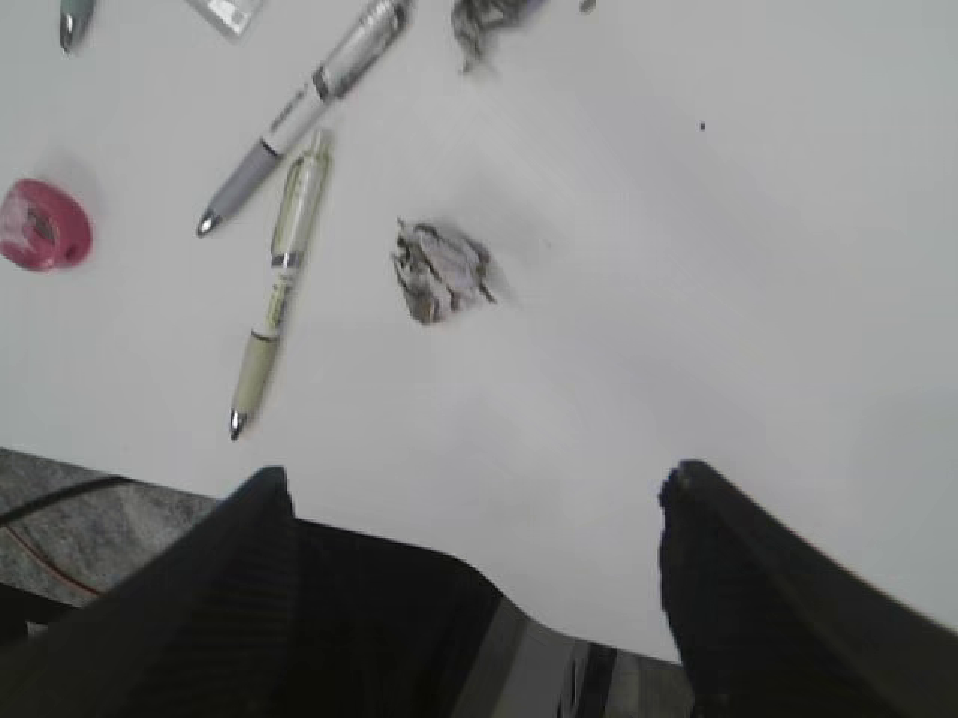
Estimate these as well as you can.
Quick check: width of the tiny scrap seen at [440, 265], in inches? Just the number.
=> 1.6
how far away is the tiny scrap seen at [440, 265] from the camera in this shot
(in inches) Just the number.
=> 11.4
